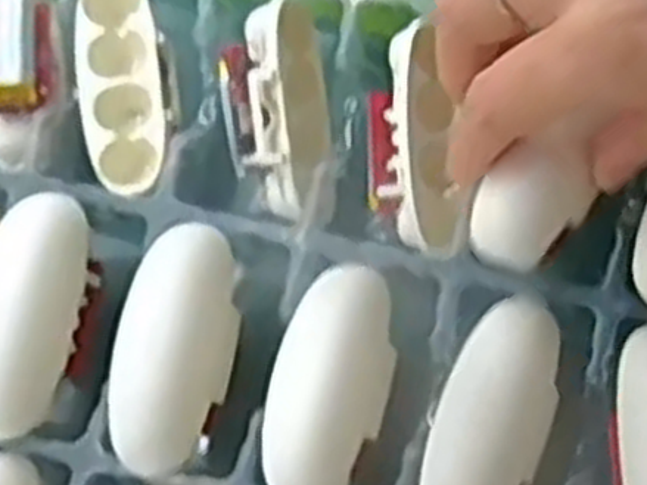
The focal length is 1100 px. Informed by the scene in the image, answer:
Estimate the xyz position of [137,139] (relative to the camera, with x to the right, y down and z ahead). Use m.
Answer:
(-0.052, -0.030, 0.342)

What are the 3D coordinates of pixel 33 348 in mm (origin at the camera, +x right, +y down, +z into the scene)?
(-76, 29, 324)

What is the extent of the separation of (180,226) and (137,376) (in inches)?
1.69

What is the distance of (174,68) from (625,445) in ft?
0.574

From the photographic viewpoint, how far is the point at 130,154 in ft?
1.127

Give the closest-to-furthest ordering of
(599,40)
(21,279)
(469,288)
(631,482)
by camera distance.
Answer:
(599,40) → (631,482) → (469,288) → (21,279)

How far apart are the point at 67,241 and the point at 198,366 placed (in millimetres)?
53

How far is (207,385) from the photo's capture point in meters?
0.314

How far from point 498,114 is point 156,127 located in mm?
124

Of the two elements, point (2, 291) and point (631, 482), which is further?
point (2, 291)

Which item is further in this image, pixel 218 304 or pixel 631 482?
pixel 218 304

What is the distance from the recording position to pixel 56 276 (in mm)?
329

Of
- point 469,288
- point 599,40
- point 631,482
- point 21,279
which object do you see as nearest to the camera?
point 599,40

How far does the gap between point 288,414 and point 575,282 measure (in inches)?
3.26

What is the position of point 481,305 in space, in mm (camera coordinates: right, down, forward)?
(42, 17, 295)

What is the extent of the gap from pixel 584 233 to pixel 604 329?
26mm

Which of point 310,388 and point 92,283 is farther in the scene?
point 92,283

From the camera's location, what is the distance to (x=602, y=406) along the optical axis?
280mm

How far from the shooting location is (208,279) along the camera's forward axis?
31.7 centimetres

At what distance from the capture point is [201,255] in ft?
1.044

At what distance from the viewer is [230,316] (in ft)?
1.043

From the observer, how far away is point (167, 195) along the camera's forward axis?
33.2cm

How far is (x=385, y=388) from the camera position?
0.989ft
